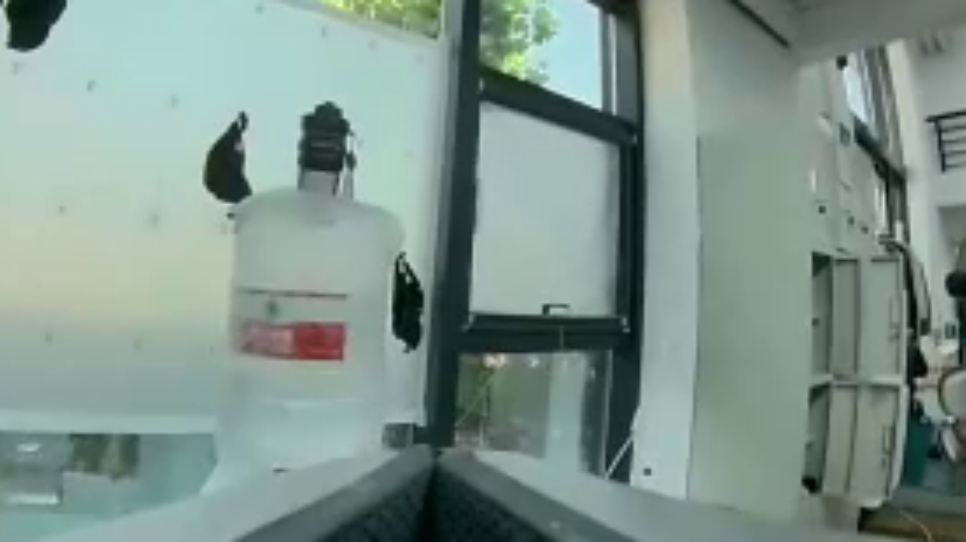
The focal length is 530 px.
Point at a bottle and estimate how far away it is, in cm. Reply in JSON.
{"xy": [313, 260], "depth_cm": 75.2}
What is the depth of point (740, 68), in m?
2.243
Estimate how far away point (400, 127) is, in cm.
161.3
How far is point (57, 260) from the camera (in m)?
1.086
